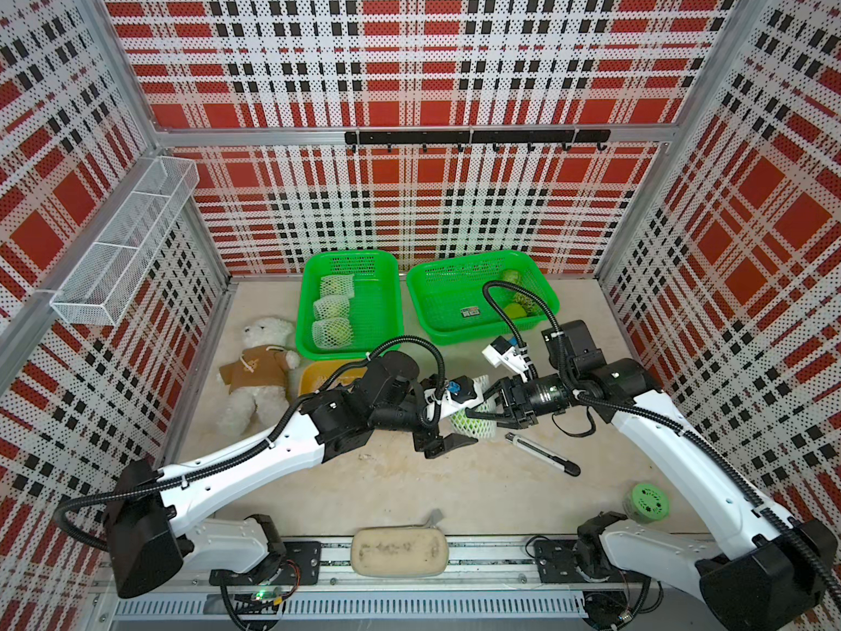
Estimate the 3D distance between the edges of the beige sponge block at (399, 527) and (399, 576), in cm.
7.9
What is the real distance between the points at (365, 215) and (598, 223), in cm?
66.1
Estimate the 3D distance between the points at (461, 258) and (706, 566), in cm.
94.6
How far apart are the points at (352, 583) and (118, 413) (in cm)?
57.0
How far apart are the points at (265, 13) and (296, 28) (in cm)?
5.9
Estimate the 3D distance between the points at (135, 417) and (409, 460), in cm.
60.0
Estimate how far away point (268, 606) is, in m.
0.71
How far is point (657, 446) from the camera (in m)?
0.47
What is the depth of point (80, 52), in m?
0.72
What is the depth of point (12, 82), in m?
0.60
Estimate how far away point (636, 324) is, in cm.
111.3
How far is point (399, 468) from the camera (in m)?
0.87
